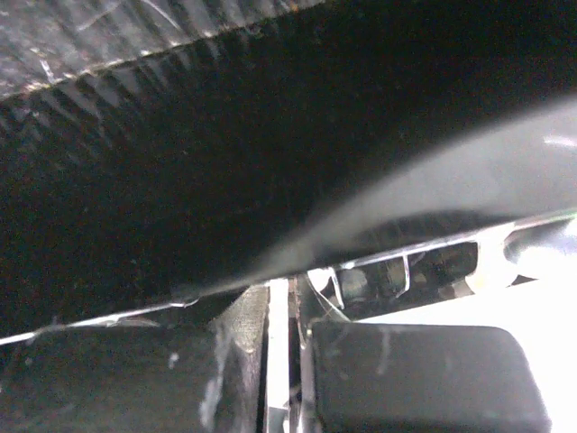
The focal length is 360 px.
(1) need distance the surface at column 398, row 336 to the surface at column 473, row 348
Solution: approximately 0.7 centimeters
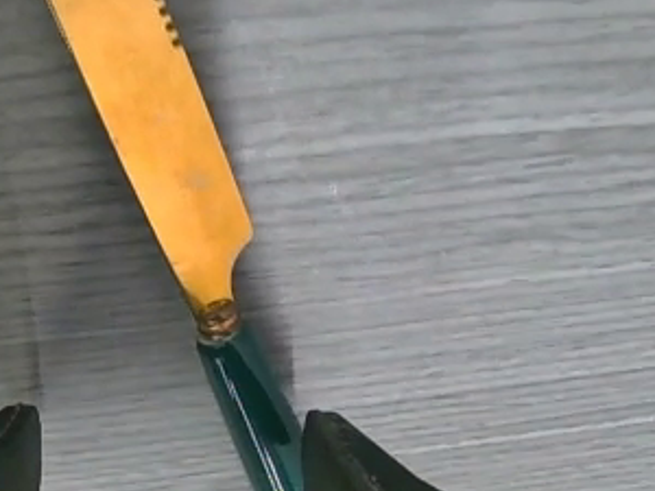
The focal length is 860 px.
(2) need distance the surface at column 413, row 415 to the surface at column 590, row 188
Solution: approximately 5.3 centimeters
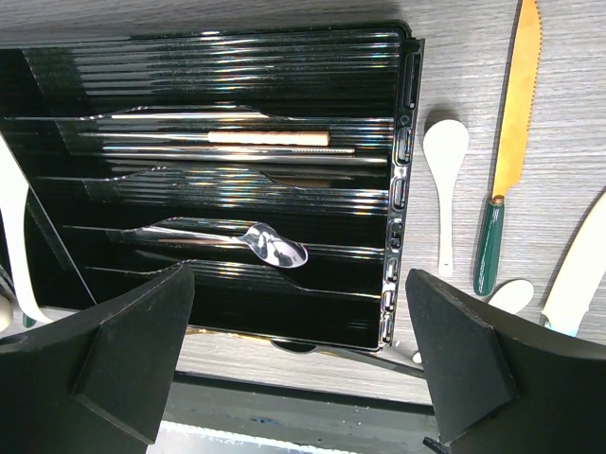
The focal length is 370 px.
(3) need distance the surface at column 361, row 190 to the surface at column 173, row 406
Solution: approximately 43.0 centimeters
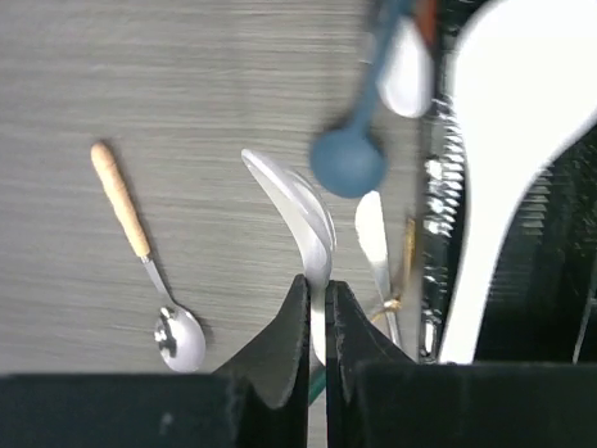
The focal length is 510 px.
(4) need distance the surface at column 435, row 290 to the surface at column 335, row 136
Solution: approximately 9.2 centimeters
